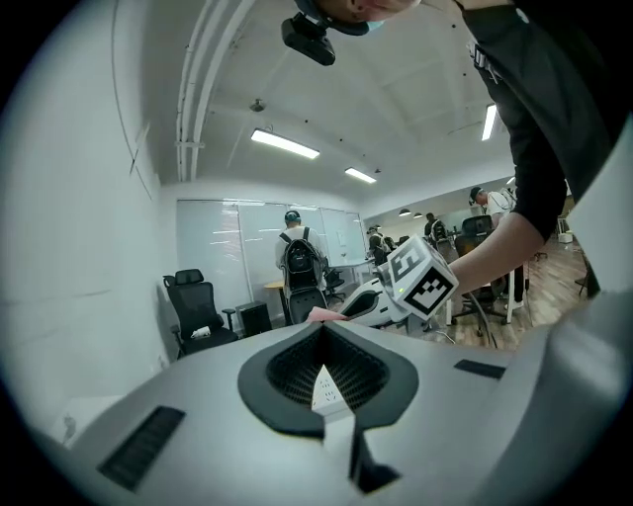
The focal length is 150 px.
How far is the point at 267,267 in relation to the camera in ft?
9.554

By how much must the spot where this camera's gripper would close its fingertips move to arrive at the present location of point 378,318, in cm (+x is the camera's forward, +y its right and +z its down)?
(8.8, 7.9, 4.6)

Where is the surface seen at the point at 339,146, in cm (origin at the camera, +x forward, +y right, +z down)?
(340.1, 54.4, -269.1)

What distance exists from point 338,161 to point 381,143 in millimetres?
1286

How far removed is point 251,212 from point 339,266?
7.554 feet

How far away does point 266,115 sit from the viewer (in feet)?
6.601

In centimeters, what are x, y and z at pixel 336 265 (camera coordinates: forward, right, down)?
(373.3, 45.5, 38.3)

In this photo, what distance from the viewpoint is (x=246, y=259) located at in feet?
8.737

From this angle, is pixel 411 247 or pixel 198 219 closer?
pixel 411 247

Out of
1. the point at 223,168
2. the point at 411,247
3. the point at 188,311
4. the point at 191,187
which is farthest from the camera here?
the point at 223,168

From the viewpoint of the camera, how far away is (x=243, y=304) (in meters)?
2.352

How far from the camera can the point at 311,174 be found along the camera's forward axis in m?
4.096

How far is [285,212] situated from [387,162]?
3774mm

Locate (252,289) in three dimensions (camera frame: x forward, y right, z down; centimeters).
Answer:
(264.8, -125.2, 73.9)

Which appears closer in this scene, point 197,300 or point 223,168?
point 197,300

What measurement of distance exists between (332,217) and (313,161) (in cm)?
172.5

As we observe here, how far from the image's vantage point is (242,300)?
2498mm

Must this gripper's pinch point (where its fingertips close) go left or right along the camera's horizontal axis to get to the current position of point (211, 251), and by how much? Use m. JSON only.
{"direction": "left", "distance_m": 1.872}

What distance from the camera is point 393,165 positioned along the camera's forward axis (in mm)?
4299

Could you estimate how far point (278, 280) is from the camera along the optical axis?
118.69 inches

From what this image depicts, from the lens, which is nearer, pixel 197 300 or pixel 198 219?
pixel 197 300

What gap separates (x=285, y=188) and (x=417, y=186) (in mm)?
3916

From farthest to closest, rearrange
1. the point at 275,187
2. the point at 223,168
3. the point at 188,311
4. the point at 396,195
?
1. the point at 396,195
2. the point at 275,187
3. the point at 223,168
4. the point at 188,311

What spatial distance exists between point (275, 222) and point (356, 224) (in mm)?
3186

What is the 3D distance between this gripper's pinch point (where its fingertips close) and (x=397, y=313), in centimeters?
13.1

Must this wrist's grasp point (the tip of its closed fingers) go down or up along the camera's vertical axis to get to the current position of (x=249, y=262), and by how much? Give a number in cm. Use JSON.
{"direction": "down", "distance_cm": 18.0}

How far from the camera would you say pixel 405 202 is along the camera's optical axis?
4252 mm
